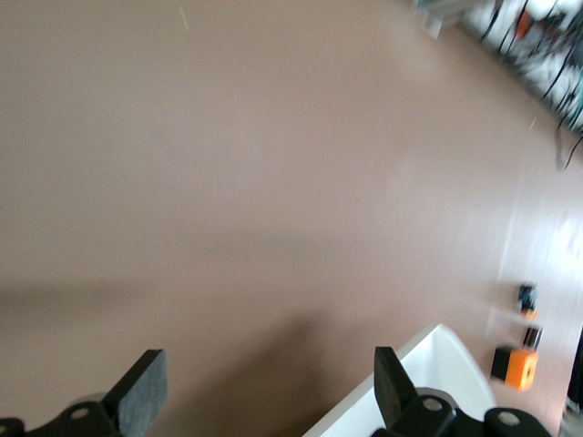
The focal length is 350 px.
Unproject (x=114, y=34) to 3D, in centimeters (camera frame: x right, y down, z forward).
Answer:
(-14.5, -15.1, 28.1)

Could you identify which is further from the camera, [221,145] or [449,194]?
[449,194]

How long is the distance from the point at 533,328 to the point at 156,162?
1.022 m

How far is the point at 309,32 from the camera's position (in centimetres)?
38.8

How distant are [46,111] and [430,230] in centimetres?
53.2

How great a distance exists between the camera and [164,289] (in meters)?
0.339

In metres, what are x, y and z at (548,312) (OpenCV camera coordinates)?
(0.731, 0.260, 1.005)

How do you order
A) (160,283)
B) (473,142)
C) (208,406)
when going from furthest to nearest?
(473,142) > (208,406) > (160,283)

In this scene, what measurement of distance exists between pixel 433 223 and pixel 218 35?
1.427 ft

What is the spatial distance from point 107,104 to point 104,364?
22.8 centimetres

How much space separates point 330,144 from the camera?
430mm

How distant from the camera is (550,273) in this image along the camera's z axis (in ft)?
3.167

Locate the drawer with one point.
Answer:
(428, 365)

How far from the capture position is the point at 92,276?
0.984 ft

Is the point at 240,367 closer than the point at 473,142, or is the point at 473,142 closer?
the point at 240,367

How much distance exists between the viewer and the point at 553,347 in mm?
1076

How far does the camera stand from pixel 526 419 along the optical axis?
9.4 centimetres

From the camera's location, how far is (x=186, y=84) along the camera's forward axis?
1.050 feet
